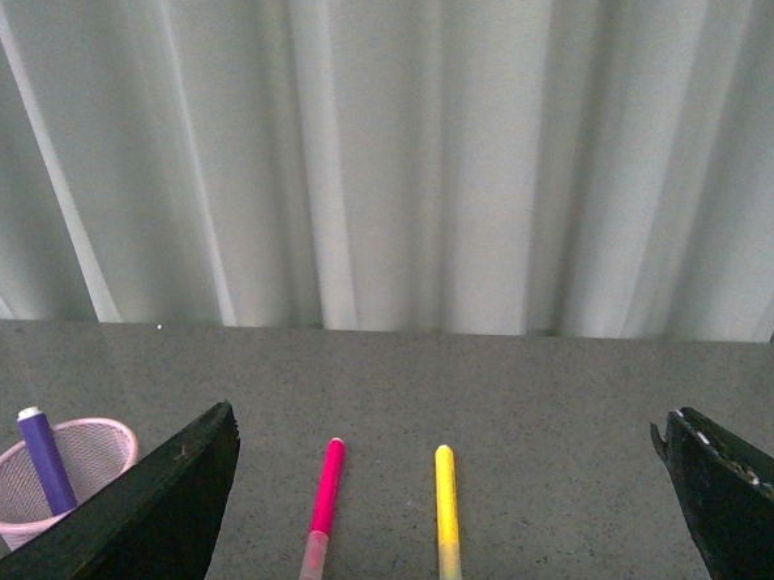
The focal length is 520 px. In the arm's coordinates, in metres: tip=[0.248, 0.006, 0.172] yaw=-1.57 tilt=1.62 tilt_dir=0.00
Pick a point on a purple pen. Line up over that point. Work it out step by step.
Purple pen: pixel (35, 428)
Where the gripper would land: below the picture
Offset right in the picture ≈ -0.249 m
Offset up in the picture ≈ 0.182 m
Picture right, in the arm's axes = (cos(yaw), sin(yaw)) = (cos(-1.57), sin(-1.57)) = (0.001, -1.000)
Picture up, in the arm's axes = (-sin(yaw), cos(yaw)) = (1.000, 0.001)
Move = offset right * picture right + offset up * picture up = -0.249 * (0.001, -1.000) + 0.182 * (1.000, 0.001) = (0.182, 0.249) m
Target = tip + move = (0.248, 0.006) + (0.182, 0.249) = (0.430, 0.255) m
Length of the move = sqrt(0.182^2 + 0.249^2) = 0.308 m
Already lined up (within 0.02 m)? 0.308 >= 0.02, so no
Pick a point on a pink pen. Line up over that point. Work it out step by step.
Pink pen: pixel (328, 488)
Where the gripper would land: below the picture
Offset right in the picture ≈ -0.073 m
Offset up in the picture ≈ 0.229 m
Picture right, in the arm's axes = (cos(yaw), sin(yaw)) = (cos(-1.57), sin(-1.57)) = (0.001, -1.000)
Picture up, in the arm's axes = (-sin(yaw), cos(yaw)) = (1.000, 0.001)
Move = offset right * picture right + offset up * picture up = -0.073 * (0.001, -1.000) + 0.229 * (1.000, 0.001) = (0.229, 0.073) m
Target = tip + move = (0.248, 0.006) + (0.229, 0.073) = (0.477, 0.079) m
Length of the move = sqrt(0.229^2 + 0.073^2) = 0.240 m
Already lined up (within 0.02 m)? 0.240 >= 0.02, so no
